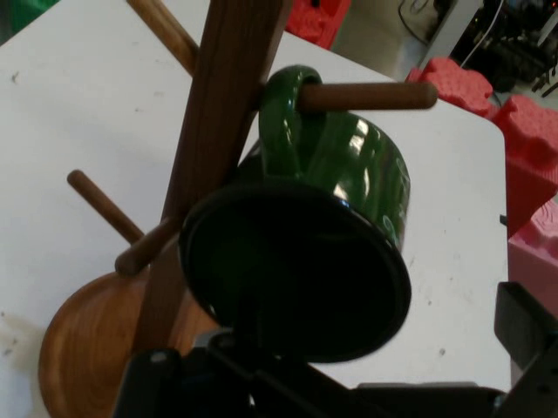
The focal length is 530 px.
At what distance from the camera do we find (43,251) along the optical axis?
0.448 m

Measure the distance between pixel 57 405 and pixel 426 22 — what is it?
2.355 metres

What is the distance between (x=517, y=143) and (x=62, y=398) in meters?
0.792

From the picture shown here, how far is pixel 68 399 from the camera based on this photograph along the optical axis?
14.46 inches

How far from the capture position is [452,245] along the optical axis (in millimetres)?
592

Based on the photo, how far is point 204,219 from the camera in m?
0.196

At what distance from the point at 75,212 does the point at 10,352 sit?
0.453ft

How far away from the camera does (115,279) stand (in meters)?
0.425

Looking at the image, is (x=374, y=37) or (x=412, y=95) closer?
(x=412, y=95)

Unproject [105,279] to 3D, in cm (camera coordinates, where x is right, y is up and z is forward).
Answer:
(-13.9, -5.6, 42.1)

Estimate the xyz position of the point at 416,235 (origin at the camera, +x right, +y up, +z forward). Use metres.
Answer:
(0.152, -0.030, 0.586)

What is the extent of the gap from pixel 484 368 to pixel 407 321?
0.081 metres

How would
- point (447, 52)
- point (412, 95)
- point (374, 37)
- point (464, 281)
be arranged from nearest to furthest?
point (412, 95) < point (464, 281) < point (447, 52) < point (374, 37)

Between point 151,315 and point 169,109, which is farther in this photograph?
point 169,109

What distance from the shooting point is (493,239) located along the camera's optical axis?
2.027ft

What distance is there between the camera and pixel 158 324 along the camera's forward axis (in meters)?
0.318

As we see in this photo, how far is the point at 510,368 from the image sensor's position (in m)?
0.515

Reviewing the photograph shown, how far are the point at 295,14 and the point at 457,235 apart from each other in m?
0.532

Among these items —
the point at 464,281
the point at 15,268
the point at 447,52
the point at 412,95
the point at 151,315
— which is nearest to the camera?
the point at 412,95

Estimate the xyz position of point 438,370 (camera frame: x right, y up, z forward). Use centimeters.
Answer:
(14.4, -14.8, 48.2)

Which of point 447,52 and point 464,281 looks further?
point 447,52

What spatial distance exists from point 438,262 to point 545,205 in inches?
23.28

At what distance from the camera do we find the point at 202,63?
176 mm
